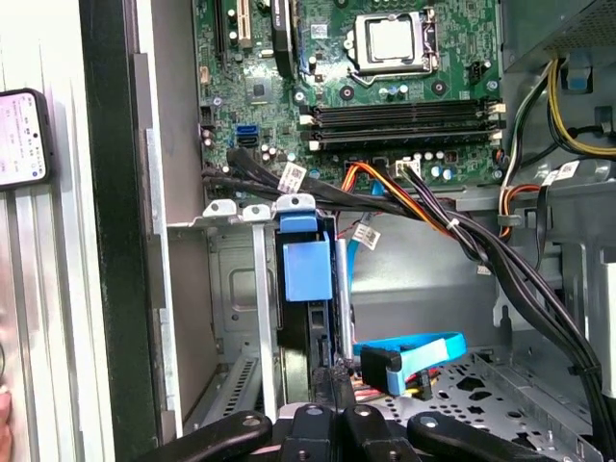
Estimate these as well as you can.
the disk at (308, 319) depth from viewpoint (centimetres): 17.9
3D dist the point at (420, 218) to the drive cage at (236, 290) (centimetres): 16.3
extra depth of the point at (465, 153) over the point at (134, 113) (centimetres): 15.6
the point at (134, 113) to the disk at (308, 319) straight line (centimetres): 11.6
depth to the point at (593, 68) (centimetres): 31.8
the point at (465, 153) distance from the point at (81, 101) (centimetres): 32.8
farther from camera (the point at (420, 218) vs the point at (48, 273)): point at (48, 273)
point-to-point distance the point at (74, 323)–the point at (593, 68) (centimetres): 49.8
